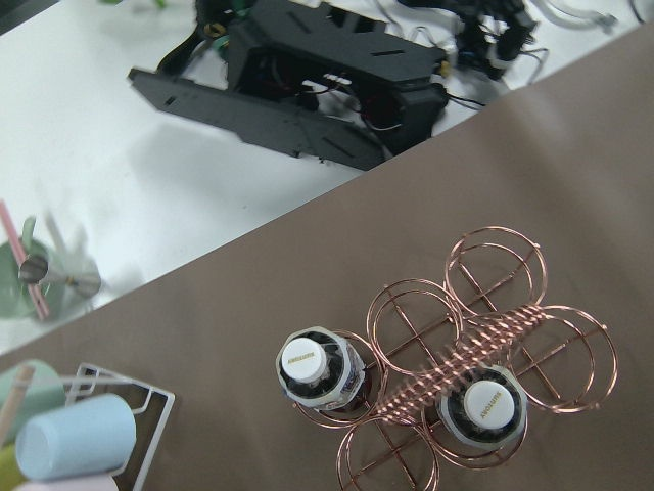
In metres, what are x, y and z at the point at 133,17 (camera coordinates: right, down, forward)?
(-0.354, -0.420, 0.864)

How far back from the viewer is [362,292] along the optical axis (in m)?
0.561

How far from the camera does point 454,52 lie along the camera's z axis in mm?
696

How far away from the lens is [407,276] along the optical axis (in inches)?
21.87

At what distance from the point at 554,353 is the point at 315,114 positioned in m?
0.386

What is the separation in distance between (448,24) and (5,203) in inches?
31.19

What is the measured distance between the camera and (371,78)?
576 millimetres

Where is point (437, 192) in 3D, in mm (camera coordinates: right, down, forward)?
(133, -67, 574)

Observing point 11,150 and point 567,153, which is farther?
point 11,150

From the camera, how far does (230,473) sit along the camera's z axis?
0.537 metres

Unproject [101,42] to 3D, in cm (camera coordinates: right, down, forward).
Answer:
(-41.2, -37.6, 86.5)

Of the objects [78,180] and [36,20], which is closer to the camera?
[78,180]

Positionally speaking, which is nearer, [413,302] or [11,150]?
[413,302]

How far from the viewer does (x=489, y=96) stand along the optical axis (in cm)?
70.3

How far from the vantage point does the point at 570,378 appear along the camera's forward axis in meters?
0.496

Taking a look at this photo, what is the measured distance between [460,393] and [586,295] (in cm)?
25.7

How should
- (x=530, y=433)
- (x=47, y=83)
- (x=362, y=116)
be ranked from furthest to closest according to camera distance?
(x=47, y=83)
(x=362, y=116)
(x=530, y=433)

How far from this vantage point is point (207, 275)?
604 millimetres

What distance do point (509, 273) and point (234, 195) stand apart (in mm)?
415

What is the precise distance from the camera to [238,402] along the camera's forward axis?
55.6 centimetres

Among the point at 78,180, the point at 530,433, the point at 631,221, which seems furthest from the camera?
the point at 78,180

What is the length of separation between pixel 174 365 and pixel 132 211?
29.8 centimetres

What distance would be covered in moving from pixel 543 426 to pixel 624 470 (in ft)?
0.272
